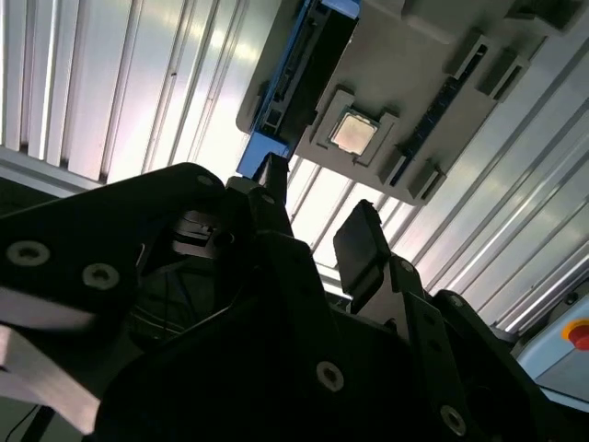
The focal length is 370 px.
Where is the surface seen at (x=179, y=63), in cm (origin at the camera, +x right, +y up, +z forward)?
(-10.1, 13.8, 32.2)

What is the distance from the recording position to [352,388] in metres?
0.066

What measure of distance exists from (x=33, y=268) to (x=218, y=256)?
0.171ft

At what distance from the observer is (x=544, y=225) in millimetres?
405

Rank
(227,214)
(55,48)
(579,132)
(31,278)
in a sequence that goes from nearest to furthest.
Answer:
(31,278), (227,214), (55,48), (579,132)

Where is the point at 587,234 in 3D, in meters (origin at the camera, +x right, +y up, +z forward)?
(0.336, -0.018, 0.411)

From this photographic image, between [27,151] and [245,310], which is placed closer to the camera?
[245,310]

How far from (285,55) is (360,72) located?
137mm

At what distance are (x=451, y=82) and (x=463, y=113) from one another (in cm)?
3.8

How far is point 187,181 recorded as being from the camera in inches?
4.13

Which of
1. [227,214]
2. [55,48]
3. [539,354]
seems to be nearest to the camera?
[227,214]

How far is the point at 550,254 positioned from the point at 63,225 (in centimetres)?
50.0

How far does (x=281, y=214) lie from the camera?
0.113 meters

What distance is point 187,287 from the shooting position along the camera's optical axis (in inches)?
57.60

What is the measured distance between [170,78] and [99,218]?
28.8 cm

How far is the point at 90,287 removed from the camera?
0.211ft

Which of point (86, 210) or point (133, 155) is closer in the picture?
point (86, 210)

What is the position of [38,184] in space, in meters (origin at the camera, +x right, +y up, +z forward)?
(-0.271, 0.036, 0.383)

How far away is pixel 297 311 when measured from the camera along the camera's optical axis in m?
0.077

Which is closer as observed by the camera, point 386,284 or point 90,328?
point 90,328

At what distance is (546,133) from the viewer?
13.77 inches

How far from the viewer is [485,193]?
38.6 cm

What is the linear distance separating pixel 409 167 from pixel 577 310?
0.274 m
